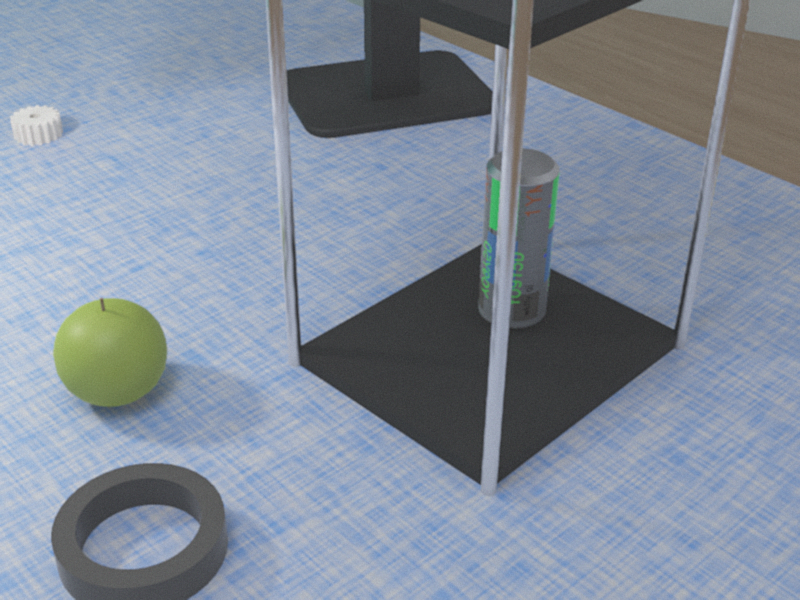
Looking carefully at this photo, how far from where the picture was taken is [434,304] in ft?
2.942

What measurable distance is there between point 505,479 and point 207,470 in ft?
0.660

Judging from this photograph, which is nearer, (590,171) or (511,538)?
(511,538)

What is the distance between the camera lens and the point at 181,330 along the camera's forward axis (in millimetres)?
888

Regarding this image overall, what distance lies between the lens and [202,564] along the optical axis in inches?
26.13

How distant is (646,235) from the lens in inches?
39.78

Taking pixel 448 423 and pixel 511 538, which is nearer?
pixel 511 538

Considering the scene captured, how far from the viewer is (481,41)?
3.389 meters

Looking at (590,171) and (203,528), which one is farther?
(590,171)

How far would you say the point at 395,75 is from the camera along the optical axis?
120.9 centimetres

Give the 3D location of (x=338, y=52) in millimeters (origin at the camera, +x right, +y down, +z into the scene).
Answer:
(-74, -299, 1354)

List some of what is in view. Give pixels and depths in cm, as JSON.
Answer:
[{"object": "gear", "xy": [36, 125], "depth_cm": 113.7}, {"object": "can", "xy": [528, 237], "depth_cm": 81.7}]

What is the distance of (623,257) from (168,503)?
460mm

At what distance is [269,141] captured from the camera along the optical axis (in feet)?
3.802

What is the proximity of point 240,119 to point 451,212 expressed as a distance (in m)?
0.293

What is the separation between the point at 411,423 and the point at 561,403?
10.9cm

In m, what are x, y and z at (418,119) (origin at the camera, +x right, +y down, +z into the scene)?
(0.020, -0.191, 1.185)

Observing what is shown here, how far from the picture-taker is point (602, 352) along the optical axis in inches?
33.32
